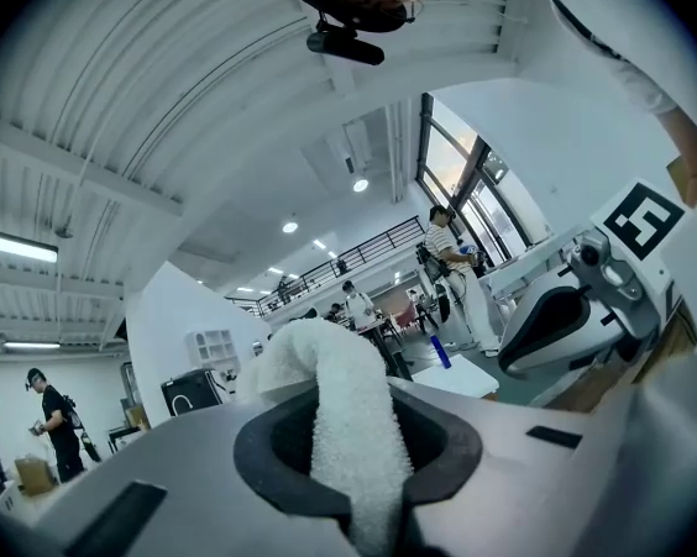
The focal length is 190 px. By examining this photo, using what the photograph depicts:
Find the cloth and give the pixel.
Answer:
[345, 394]

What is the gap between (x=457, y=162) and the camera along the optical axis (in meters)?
3.337

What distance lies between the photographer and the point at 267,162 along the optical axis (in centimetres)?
129.9

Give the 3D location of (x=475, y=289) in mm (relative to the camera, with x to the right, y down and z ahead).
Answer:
(1222, 97, 1597)

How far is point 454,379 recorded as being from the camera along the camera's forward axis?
0.646 meters

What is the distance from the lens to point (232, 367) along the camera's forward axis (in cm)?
312.9

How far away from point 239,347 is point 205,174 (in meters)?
3.510

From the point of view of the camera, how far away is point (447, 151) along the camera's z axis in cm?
342.1

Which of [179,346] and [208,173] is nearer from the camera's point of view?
[208,173]

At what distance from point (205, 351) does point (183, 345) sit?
0.462m

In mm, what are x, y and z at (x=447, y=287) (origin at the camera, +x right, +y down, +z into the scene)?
(1040, 84, 1814)

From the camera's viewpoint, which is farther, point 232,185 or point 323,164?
point 323,164

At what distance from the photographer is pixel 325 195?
5246 mm

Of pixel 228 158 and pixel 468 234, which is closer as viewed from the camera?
pixel 228 158

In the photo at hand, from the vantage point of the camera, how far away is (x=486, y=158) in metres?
2.578

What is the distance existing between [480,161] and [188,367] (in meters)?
6.082

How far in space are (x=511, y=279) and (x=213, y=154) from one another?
2755 mm

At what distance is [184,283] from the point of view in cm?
297.4
